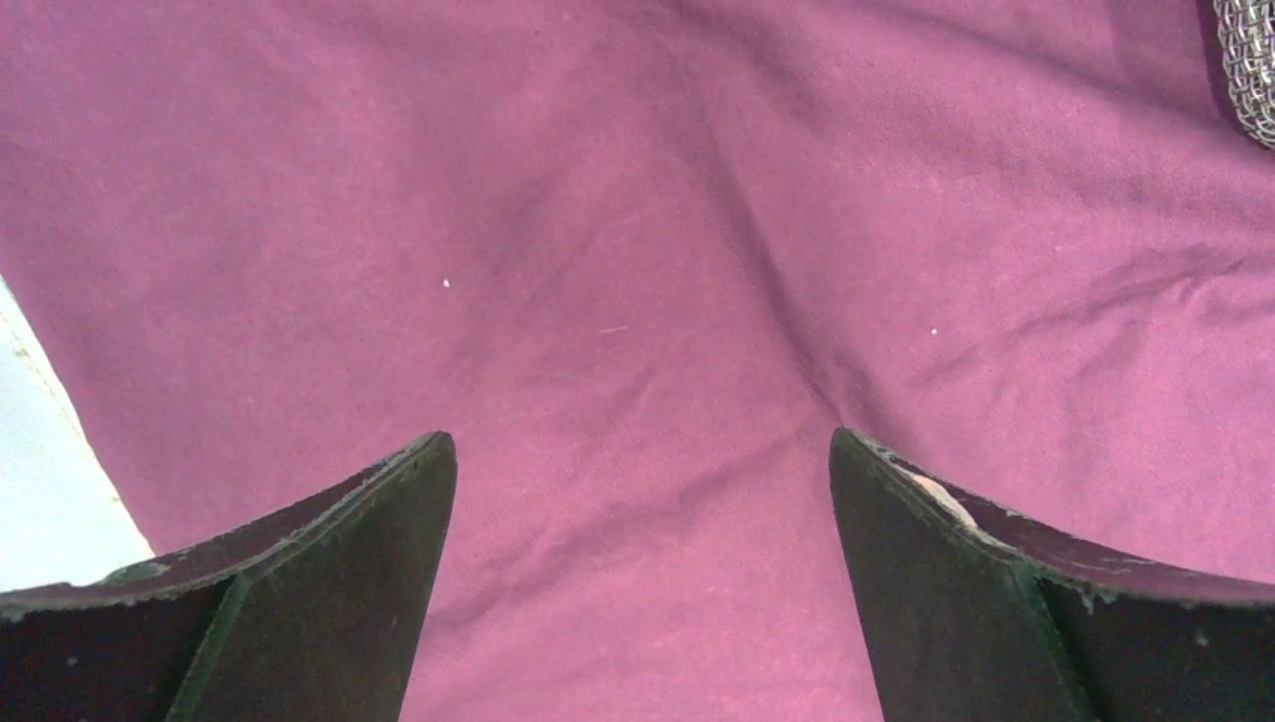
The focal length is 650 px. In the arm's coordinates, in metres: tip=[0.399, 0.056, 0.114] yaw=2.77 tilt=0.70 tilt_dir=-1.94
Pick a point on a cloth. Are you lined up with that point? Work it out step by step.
Cloth: pixel (630, 239)
Going straight down, the gripper lands at: (644, 361)
Error right in the image ≈ -0.004 m
Error up in the image ≈ 0.046 m
Image right, in the arm's axes = (cos(yaw), sin(yaw)) = (cos(2.77), sin(2.77)) = (-0.932, 0.363)
Image up, in the arm's axes = (-sin(yaw), cos(yaw)) = (-0.363, -0.932)
Move = error right · image right + error up · image up = -0.004 · (-0.932, 0.363) + 0.046 · (-0.363, -0.932) = (-0.013, -0.044) m
New position = tip + move = (0.399, 0.056) + (-0.013, -0.044) = (0.386, 0.012) m
Distance to move = √((-0.013)² + (-0.044)²) = 0.046 m
Lined up (within 0.02 m)? 0.046 ≥ 0.02, so no
